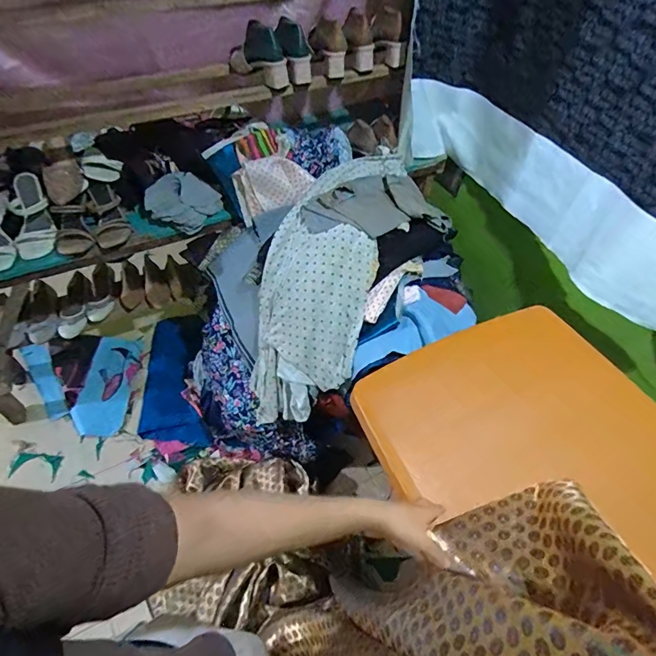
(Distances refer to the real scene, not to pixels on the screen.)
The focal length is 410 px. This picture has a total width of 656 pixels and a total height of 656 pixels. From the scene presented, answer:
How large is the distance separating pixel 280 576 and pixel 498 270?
3.672 ft

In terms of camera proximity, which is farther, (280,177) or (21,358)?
(21,358)

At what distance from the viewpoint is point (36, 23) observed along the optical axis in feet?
2.675

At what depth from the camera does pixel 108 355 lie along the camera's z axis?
4.904 feet

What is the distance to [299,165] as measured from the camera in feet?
3.484

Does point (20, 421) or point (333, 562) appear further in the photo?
point (20, 421)

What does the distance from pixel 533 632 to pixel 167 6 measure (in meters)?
1.416

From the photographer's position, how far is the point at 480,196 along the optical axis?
134.8 centimetres

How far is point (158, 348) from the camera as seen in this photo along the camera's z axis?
4.983 feet

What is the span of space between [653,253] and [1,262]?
1.434 meters

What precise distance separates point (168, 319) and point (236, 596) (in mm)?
989

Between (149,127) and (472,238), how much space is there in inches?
41.85

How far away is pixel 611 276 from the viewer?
935 mm

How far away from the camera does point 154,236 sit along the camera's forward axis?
106.0 cm

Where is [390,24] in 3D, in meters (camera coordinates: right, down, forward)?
(0.159, -0.767, 1.036)

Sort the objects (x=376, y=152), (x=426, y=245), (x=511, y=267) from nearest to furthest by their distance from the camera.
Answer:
(x=426, y=245), (x=376, y=152), (x=511, y=267)

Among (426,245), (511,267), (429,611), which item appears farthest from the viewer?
(511,267)

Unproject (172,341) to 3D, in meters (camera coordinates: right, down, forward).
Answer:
(-0.580, 0.051, 1.527)

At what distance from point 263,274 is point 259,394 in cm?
32.0

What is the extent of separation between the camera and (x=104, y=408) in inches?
53.71

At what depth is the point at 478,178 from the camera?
4.146ft

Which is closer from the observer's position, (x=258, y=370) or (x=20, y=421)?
(x=258, y=370)

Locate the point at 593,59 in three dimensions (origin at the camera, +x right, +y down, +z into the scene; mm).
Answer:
(556, -561, 856)
